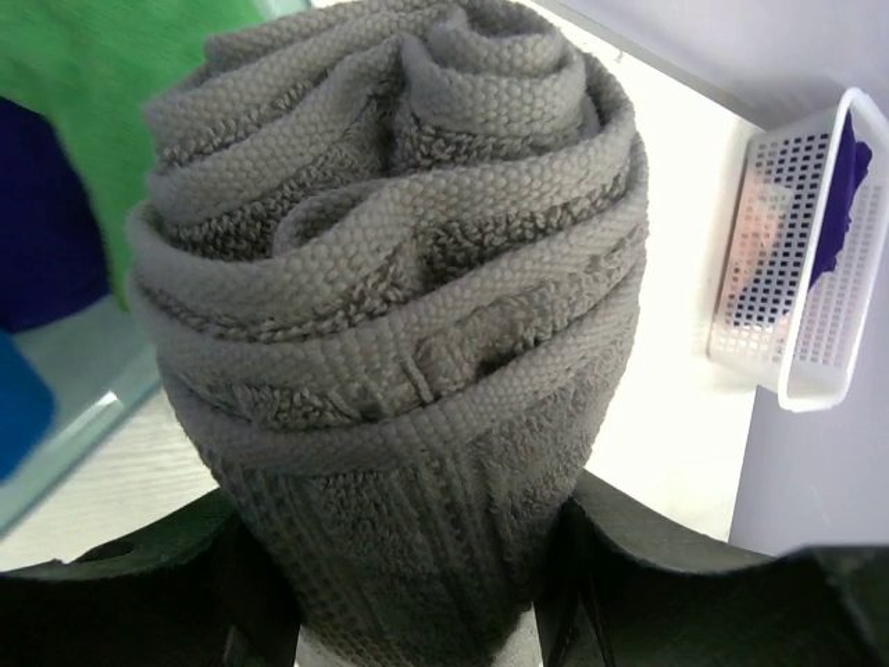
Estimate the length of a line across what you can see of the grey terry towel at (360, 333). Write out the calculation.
Physical span ≈ 6.6 cm
Edges: (150, 333), (632, 333)
Span in pixels = 632 − 150 = 482 px
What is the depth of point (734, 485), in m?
0.81
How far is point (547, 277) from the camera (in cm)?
6.8
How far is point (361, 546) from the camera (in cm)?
7.5
